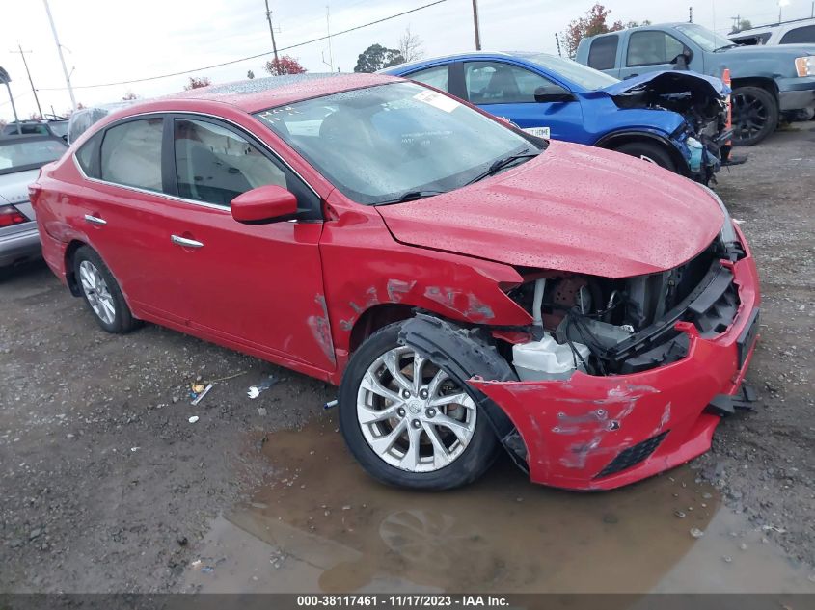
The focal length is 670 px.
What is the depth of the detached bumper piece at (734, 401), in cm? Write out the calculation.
Opposite edges: (709, 411), (752, 391)
Actual size: about 19.1 cm
Size in the image = sqrt((752 - 709)^2 + (411 - 391)^2) = 47 px
Distance from the camera = focal length * actual size / size in the image = 670 * 19.1 / 47 = 272.3 cm
